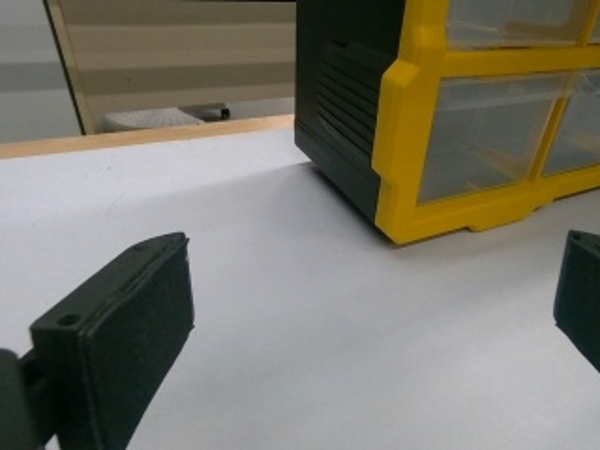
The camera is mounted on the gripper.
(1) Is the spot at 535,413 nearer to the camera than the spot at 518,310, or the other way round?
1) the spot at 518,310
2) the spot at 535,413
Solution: 2
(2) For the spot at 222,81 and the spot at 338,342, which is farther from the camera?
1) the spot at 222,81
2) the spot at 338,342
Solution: 1
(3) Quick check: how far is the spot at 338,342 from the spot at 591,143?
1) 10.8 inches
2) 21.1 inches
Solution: 1
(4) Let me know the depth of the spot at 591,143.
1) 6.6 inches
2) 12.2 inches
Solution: 2
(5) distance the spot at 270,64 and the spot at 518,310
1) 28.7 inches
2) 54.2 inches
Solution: 2
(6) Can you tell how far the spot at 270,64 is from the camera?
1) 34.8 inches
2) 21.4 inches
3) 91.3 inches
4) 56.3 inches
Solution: 4
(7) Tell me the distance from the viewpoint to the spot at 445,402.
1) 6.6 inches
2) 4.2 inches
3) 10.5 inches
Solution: 1
